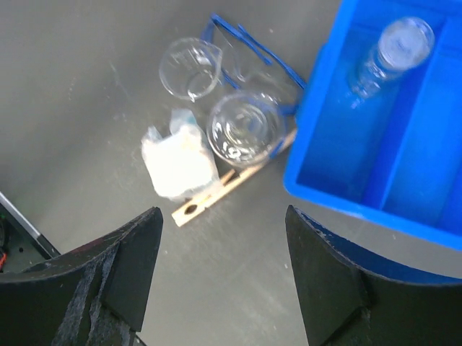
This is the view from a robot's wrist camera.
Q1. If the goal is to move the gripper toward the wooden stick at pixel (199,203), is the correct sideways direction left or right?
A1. left

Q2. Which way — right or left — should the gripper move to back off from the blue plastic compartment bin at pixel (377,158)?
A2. left

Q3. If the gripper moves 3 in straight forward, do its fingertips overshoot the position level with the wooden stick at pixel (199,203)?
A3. No

